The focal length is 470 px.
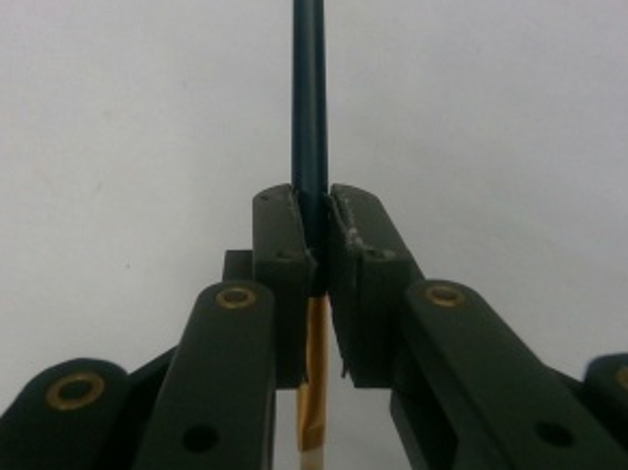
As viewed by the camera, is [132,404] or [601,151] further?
[601,151]

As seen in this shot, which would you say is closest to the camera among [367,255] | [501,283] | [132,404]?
[132,404]

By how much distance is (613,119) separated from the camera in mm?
169

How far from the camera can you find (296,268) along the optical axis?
7.9 cm

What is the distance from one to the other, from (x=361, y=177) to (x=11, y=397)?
13.5 cm

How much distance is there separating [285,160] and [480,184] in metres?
0.07

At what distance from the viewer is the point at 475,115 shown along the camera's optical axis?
17.0cm

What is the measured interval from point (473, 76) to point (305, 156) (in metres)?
0.10

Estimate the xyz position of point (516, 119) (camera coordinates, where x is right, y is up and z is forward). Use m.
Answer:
(0.070, 0.040, 0.170)

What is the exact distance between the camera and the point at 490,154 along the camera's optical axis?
0.543 ft

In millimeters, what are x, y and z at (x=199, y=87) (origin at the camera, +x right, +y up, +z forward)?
(-43, 56, 174)

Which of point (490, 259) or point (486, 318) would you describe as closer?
point (486, 318)

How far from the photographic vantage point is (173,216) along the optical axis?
0.16 metres

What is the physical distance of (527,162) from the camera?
165 mm

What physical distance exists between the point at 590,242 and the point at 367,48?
0.10m

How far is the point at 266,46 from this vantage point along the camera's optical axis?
0.588ft

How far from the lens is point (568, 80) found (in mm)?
174

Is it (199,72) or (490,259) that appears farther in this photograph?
(199,72)

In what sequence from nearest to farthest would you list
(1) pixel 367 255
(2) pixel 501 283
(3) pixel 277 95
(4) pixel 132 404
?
(4) pixel 132 404, (1) pixel 367 255, (2) pixel 501 283, (3) pixel 277 95

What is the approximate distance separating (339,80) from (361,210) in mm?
95

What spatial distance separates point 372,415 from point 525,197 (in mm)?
87

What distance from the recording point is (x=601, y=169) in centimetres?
16.3

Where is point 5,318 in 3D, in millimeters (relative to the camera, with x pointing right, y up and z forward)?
(-103, -28, 148)
